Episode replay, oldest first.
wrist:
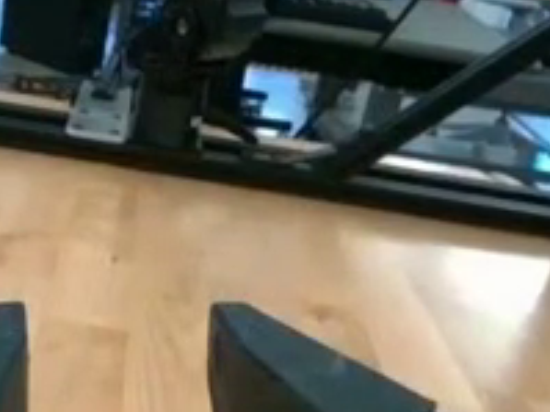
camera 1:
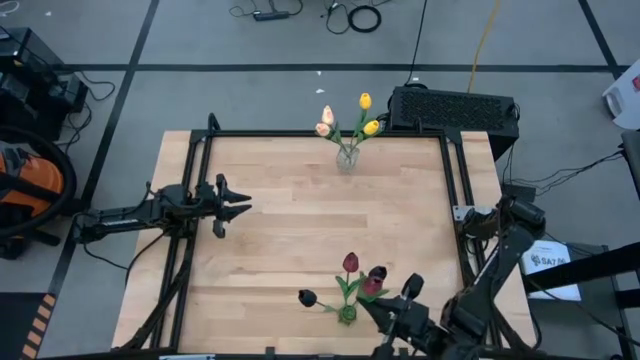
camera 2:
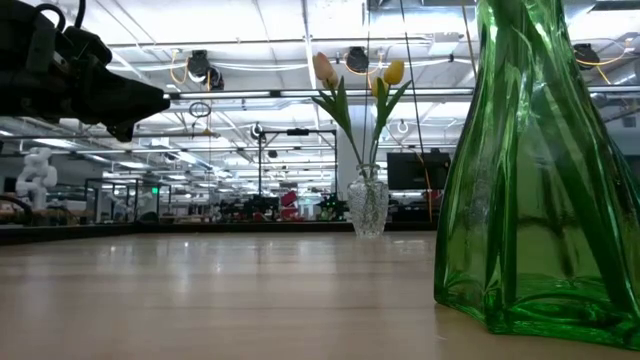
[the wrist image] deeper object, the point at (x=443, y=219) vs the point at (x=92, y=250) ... the point at (x=443, y=219)
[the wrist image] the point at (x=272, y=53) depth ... 1314 mm
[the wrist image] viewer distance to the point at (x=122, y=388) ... 435 mm
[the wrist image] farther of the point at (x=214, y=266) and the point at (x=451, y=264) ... the point at (x=451, y=264)
